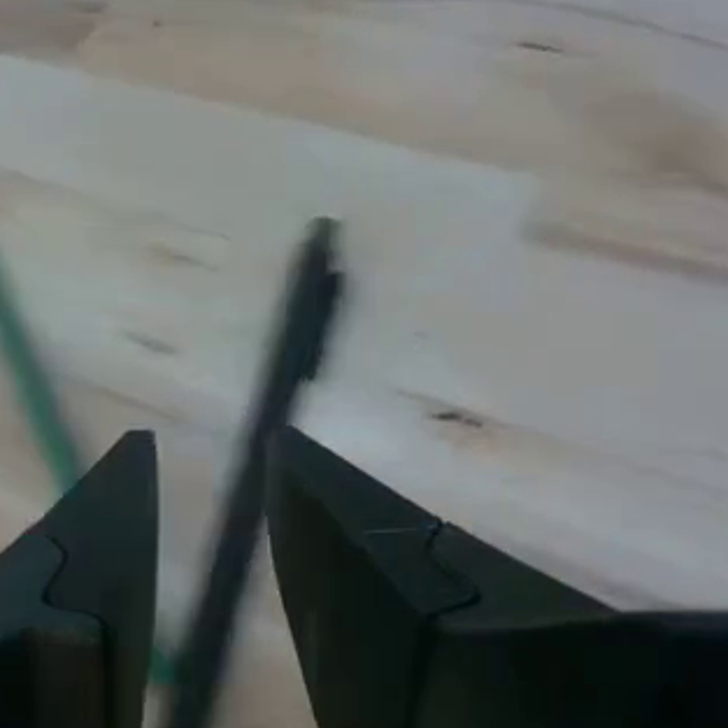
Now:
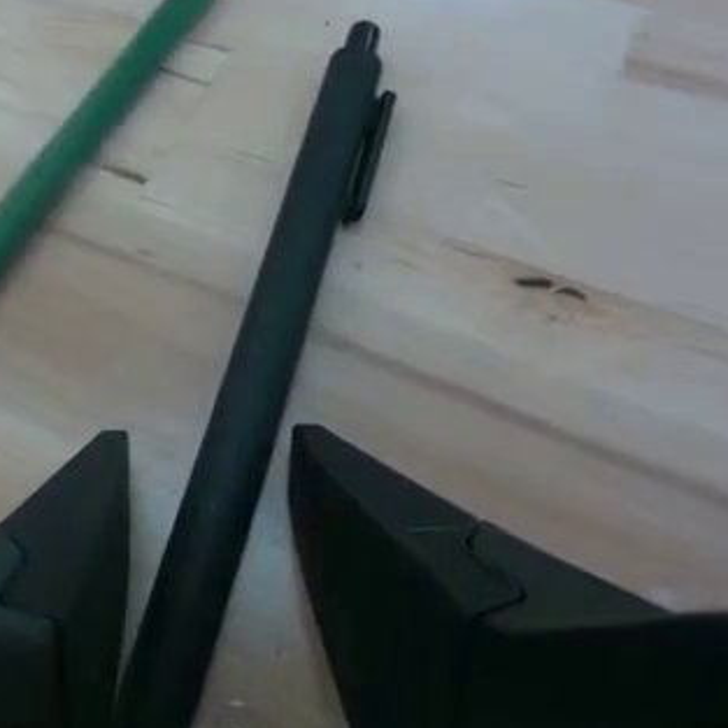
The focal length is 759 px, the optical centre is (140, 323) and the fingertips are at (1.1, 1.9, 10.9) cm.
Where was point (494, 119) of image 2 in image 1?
[424, 282]
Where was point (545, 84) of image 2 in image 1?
[463, 252]
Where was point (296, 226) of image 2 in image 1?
[274, 384]
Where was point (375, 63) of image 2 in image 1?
[332, 252]
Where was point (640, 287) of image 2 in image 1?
[526, 415]
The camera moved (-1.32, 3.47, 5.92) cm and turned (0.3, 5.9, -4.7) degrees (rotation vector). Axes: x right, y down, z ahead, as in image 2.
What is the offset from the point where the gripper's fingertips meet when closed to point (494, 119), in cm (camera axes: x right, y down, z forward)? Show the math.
In image 1: (424, 282)
Lens distortion: small
Corrected for the turn = (424, 282) rotated by (-0.3, -5.9, 4.7) degrees = (340, 307)
Parallax in y = 307 − 119 = 188 px
Pixels from centre = 307 − 323 = -16 px
Depth = (focal length × move down − pixels from centre × move ahead) ÷ parallax = (759 × 3.47 − (-16) × 5.92) ÷ 188 = (2633.73 − (-94.72)) ÷ 188 = 2728.45 ÷ 188 = 14.5 cm
Right of the camera = (x − centre x) × depth ÷ focal length = (494 − 140) × 14.5 ÷ 759 = 6.8 cm
Down from the camera = (y − centre y) × depth ÷ focal length = (119 − 323) × 14.5 ÷ 759 = -3.9 cm
From the fingertips = (right, down, depth) − fingertips = (6.8, -3.9, 14.5) − (1.1, 1.9, 10.9) = (5.7, -5.8, 3.6) cm
If I closed now, would that point be between the fingertips? no
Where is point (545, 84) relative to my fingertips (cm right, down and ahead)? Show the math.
In image 1: (463, 252)
Lens distortion: small
Corrected for the turn = (463, 252) rotated by (-0.3, -5.9, 4.7) degrees = (379, 281)
Parallax in y = 281 − 84 = 197 px
Pixels from centre = 281 − 323 = -42 px
Depth = (focal length × move down − pixels from centre × move ahead) ÷ parallax = (759 × 3.47 − (-42) × 5.92) ÷ 197 = (2633.73 − (-248.64)) ÷ 197 = 2882.37 ÷ 197 = 14.6 cm
Right of the camera = (x − centre x) × depth ÷ focal length = (545 − 140) × 14.6 ÷ 759 = 7.8 cm
Down from the camera = (y − centre y) × depth ÷ focal length = (84 − 323) × 14.6 ÷ 759 = -4.6 cm
From the fingertips = (right, down, depth) − fingertips = (7.8, -4.6, 14.6) − (1.1, 1.9, 10.9) = (6.7, -6.5, 3.7) cm
If I closed now, would that point be between the fingertips? no
